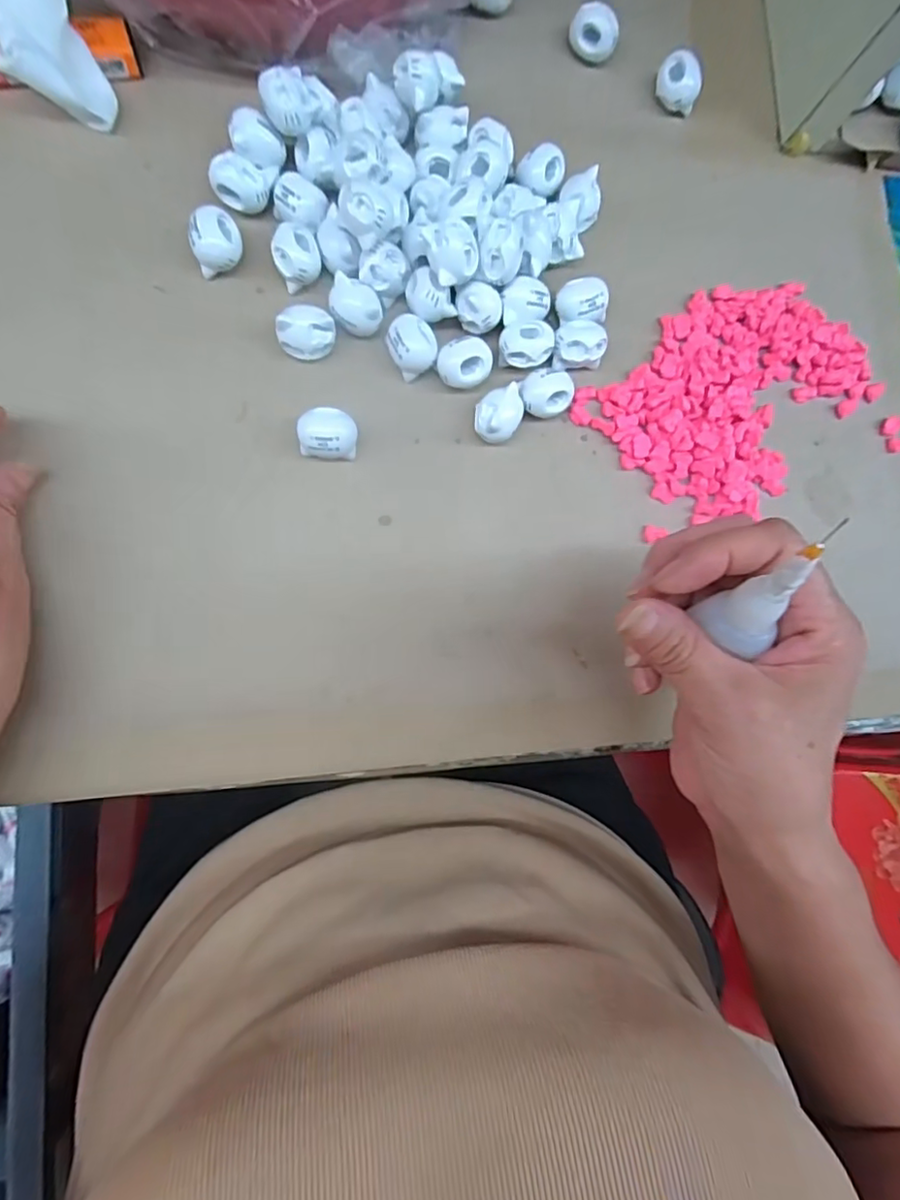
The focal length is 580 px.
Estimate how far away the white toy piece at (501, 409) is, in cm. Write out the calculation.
Opposite edges: (499, 387), (498, 444)
Actual span ≈ 2.7 cm
Apparent span = √((499 - 498)² + (444 - 387)²) = 57 px
Distance from the camera = focal length × actual span / apparent span = 580 × 2.7 / 57 = 27.5 cm
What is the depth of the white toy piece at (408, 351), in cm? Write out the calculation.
Opposite edges: (396, 317), (428, 370)
Actual span ≈ 2.9 cm
Apparent span = √((428 - 396)² + (370 - 317)²) = 62 px
Distance from the camera = focal length × actual span / apparent span = 580 × 2.9 / 62 = 27.1 cm
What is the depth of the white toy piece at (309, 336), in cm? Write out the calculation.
Opposite edges: (275, 333), (336, 333)
Actual span ≈ 2.8 cm
Apparent span = 336 - 275 = 61 px
Distance from the camera = focal length × actual span / apparent span = 580 × 2.8 / 61 = 26.6 cm
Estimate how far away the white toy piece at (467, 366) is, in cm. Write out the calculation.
Opposite edges: (436, 363), (493, 363)
Actual span ≈ 2.7 cm
Apparent span = 493 - 436 = 57 px
Distance from the camera = focal length × actual span / apparent span = 580 × 2.7 / 57 = 27.5 cm
